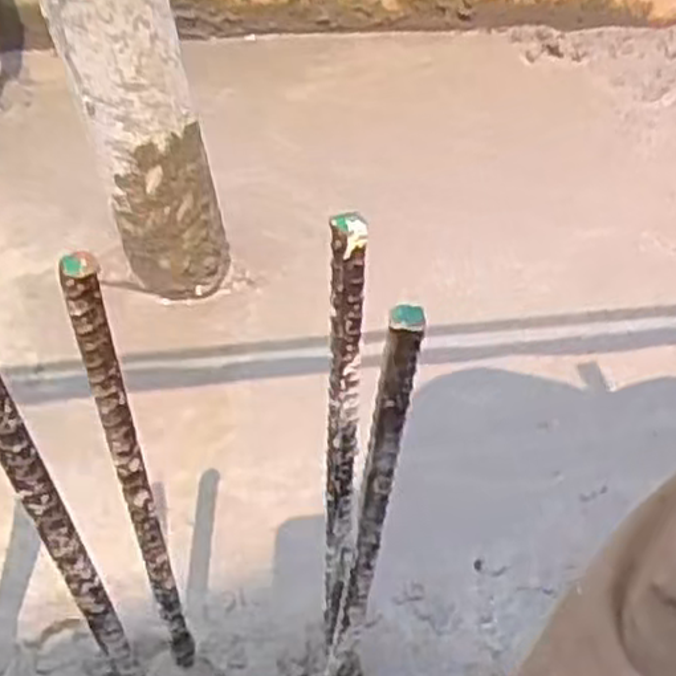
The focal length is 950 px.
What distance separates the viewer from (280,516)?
2.071 ft

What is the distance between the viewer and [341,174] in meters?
0.87

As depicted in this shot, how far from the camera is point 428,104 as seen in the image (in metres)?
0.95

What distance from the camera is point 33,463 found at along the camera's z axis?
323 mm

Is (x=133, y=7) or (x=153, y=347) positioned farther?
(x=153, y=347)

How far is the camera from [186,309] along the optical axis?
744mm

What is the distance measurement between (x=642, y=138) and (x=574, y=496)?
1.547 feet

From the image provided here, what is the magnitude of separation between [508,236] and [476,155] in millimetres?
110

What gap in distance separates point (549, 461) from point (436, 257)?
0.21m

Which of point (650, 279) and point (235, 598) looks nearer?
point (235, 598)

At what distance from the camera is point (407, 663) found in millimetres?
548

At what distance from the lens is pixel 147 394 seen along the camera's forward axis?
2.251 ft

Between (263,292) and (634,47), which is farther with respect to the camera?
(634,47)

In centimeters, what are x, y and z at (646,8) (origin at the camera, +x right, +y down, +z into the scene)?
(35.0, -37.4, 105.1)

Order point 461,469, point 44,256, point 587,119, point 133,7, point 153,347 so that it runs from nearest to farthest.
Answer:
point 133,7 < point 461,469 < point 153,347 < point 44,256 < point 587,119

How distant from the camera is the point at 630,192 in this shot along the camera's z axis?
87.3 centimetres

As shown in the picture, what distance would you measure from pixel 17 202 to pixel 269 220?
8.54 inches

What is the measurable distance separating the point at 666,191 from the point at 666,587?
0.67m

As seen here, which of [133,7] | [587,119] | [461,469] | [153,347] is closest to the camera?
[133,7]

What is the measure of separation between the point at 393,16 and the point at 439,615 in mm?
668

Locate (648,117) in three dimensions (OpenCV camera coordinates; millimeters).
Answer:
(328, -233, 979)

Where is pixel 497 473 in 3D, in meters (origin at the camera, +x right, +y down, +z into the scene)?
(0.110, 0.093, 0.646)

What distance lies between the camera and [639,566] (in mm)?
292
